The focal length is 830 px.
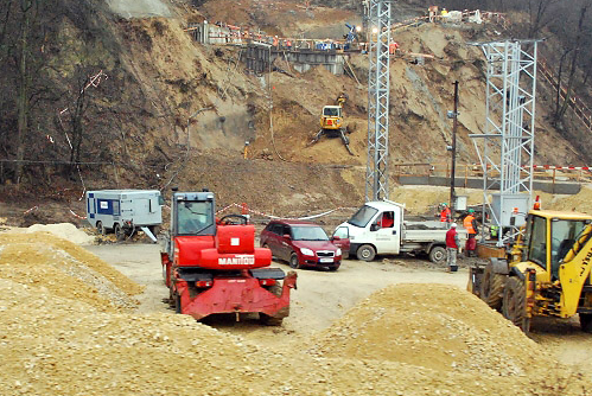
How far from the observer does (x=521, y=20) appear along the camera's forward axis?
229 feet

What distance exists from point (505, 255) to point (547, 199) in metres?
26.4

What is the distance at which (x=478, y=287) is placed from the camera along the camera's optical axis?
19644mm

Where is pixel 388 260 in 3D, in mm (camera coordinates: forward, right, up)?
(29391, 3206, -2179)

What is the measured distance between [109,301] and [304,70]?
38.6 metres

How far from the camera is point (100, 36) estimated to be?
45.5 metres

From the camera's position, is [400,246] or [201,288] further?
[400,246]

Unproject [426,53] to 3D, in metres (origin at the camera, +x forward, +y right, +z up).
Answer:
(60.01, 9.20, 10.26)

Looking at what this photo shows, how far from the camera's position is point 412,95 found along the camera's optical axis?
185 ft

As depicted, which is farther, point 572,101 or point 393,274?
point 572,101

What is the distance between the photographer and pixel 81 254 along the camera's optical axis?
66.0 feet

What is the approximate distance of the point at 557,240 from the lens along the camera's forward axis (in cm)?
1686

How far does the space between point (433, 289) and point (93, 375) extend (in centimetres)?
681

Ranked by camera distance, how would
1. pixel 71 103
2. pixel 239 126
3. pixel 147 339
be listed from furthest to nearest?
pixel 239 126, pixel 71 103, pixel 147 339

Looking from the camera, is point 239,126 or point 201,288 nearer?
point 201,288

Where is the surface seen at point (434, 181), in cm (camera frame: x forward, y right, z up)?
(4833, 788, 92)

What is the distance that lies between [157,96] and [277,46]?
36.4 feet

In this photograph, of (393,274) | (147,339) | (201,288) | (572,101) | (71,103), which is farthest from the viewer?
(572,101)

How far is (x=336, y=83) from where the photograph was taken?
178 feet

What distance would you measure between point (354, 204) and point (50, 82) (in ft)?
57.0

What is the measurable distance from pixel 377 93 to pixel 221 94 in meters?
17.0

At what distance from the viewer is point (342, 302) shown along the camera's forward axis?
20.7 m

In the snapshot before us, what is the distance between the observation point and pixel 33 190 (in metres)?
38.8
